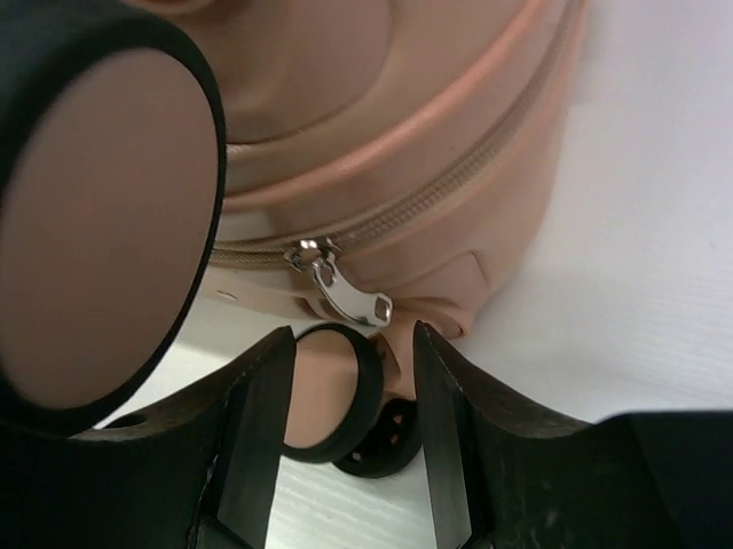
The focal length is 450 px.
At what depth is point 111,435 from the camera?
0.063 m

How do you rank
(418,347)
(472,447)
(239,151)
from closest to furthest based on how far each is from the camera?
1. (472,447)
2. (239,151)
3. (418,347)

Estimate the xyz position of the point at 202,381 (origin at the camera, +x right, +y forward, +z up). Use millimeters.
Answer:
(-36, 99, -23)

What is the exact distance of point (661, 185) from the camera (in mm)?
215

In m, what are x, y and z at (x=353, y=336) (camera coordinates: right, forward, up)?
(-0.006, 0.173, -0.023)

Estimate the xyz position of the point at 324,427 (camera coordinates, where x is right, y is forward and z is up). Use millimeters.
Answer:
(-16, 160, -53)

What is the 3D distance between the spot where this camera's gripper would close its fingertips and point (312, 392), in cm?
3.4

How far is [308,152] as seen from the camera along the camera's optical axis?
0.348 ft

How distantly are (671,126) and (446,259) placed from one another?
0.533 feet

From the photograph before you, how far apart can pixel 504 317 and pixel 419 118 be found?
128 millimetres

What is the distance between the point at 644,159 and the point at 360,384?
182mm

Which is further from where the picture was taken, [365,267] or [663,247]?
[663,247]

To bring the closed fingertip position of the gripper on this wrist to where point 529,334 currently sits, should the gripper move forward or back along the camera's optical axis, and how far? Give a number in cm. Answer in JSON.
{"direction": "forward", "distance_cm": 5.5}

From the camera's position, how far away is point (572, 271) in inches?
8.30

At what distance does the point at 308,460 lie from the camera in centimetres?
16.2

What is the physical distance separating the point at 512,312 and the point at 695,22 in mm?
203

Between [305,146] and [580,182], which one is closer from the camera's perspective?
[305,146]

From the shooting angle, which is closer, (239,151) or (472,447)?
(472,447)

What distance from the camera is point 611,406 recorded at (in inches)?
7.07

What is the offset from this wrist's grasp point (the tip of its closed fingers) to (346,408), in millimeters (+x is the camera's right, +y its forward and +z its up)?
(-3, 12, -27)

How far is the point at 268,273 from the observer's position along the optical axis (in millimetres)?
144

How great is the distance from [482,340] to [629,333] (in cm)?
6.1

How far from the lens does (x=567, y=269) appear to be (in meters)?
0.212

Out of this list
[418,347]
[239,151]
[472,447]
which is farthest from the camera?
[418,347]

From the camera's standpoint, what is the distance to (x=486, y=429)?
69 millimetres

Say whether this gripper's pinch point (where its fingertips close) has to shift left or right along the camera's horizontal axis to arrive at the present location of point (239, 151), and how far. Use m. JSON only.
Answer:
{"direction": "left", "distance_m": 0.024}

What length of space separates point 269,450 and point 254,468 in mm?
16
